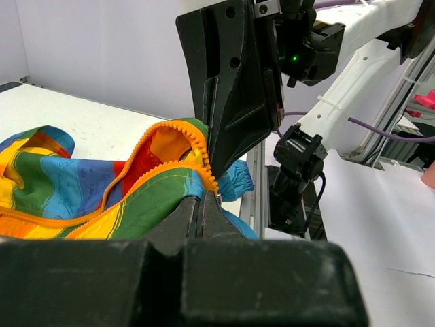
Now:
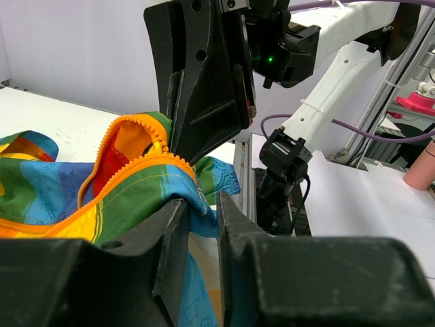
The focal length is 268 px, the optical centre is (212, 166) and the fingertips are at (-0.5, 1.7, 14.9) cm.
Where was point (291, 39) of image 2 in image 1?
[316, 37]
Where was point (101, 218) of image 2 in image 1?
[122, 215]
